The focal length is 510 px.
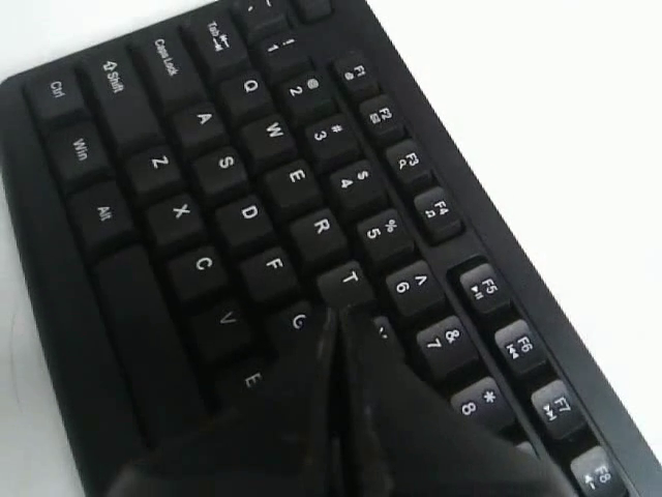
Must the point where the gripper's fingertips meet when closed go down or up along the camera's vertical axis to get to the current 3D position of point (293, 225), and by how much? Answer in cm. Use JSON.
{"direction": "up", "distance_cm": 3.4}

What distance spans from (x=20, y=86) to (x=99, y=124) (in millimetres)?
34

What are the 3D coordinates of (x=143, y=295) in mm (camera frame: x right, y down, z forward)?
(-55, 20, 152)

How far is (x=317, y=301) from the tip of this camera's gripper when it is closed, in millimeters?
36

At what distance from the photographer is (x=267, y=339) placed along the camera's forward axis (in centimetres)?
14.9

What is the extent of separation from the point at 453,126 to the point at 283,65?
70 mm

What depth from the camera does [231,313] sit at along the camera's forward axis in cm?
15.0

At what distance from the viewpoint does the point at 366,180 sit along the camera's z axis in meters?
0.165

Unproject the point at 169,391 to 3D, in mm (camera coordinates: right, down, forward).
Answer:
(-45, 46, 143)

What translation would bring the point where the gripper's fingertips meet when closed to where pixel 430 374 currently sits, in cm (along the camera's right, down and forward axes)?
(2.7, 0.8, 2.6)

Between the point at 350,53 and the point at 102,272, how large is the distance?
0.362 feet

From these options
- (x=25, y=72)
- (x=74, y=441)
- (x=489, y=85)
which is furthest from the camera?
(x=489, y=85)

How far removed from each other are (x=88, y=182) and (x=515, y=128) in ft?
0.518

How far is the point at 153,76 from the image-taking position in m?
0.176

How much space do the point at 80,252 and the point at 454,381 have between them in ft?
0.392

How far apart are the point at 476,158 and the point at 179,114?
0.110 meters

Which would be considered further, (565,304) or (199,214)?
(565,304)

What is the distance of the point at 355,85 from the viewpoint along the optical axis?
0.177m

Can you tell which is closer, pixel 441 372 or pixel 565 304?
pixel 441 372

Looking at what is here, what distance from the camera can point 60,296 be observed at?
6.07 inches

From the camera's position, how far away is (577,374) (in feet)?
0.490

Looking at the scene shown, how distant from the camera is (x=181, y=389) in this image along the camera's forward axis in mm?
143

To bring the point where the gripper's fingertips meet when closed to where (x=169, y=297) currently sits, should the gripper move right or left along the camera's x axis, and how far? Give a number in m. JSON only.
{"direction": "left", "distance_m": 0.050}

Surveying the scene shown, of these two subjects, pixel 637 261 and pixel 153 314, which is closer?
pixel 153 314

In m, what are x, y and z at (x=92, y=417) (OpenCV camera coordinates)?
(-0.066, 0.053, 0.143)

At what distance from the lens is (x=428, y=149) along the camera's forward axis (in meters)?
0.172

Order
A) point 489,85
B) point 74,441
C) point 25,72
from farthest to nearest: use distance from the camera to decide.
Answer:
point 489,85 > point 25,72 > point 74,441
